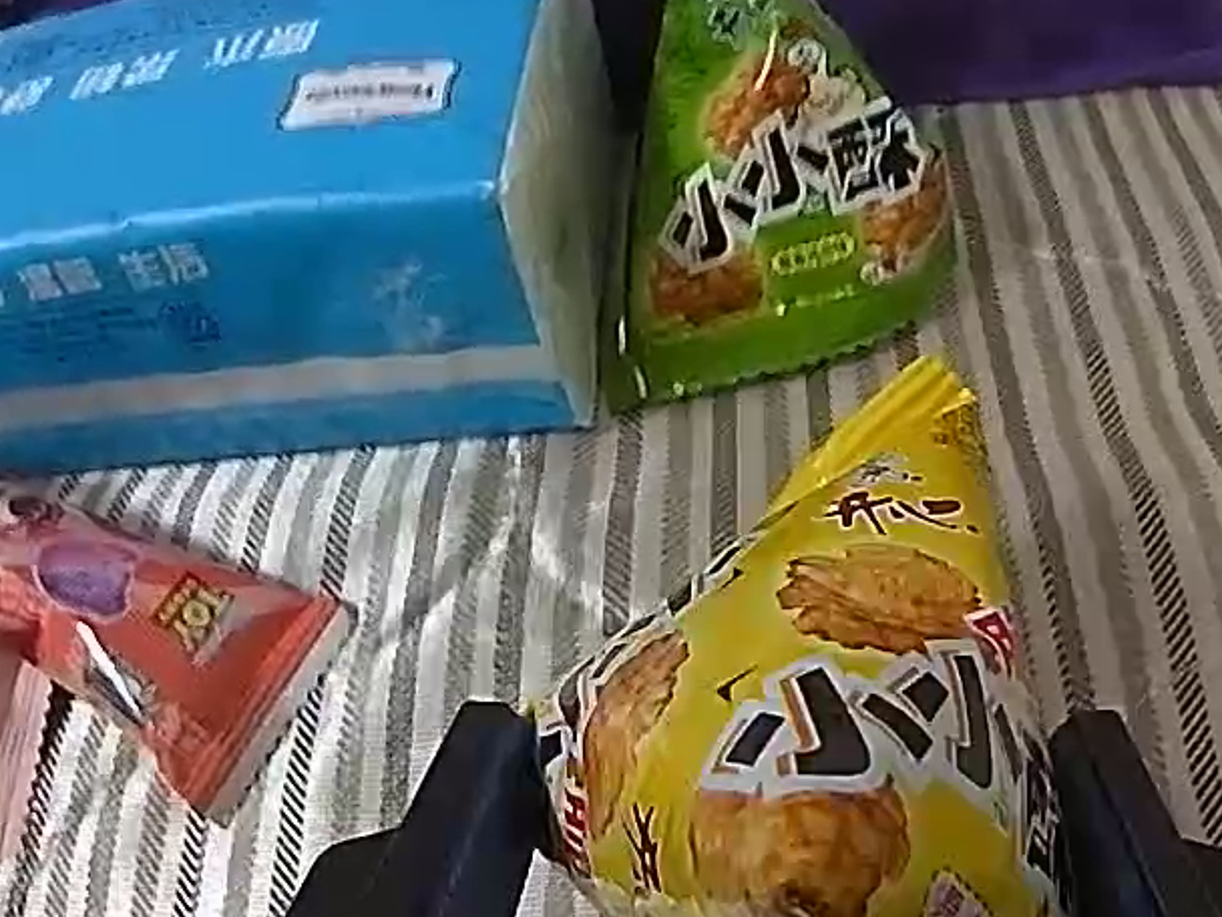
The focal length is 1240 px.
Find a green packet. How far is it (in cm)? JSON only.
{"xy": [792, 210], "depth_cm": 20.1}
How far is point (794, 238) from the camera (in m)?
0.202
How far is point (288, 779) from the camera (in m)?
0.164
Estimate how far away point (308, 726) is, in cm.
16.9
